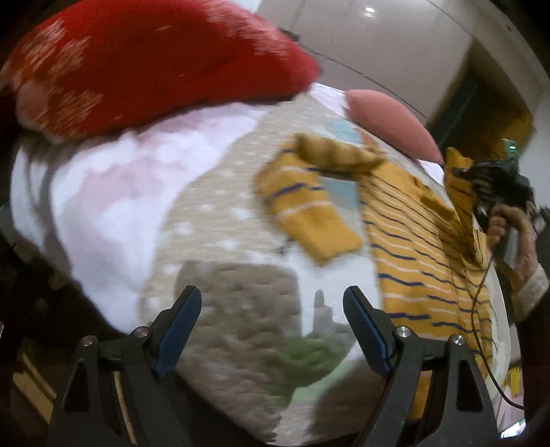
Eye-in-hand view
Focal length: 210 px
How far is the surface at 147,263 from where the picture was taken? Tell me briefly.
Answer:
The distance between the lens and the surface at 147,263 is 146mm.
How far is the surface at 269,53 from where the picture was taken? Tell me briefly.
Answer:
The distance between the lens and the surface at 269,53 is 316mm.
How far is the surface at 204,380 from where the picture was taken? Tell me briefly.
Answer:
The distance between the lens and the surface at 204,380 is 123mm.
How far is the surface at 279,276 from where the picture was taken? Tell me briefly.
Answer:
The distance between the lens and the surface at 279,276 is 168mm.
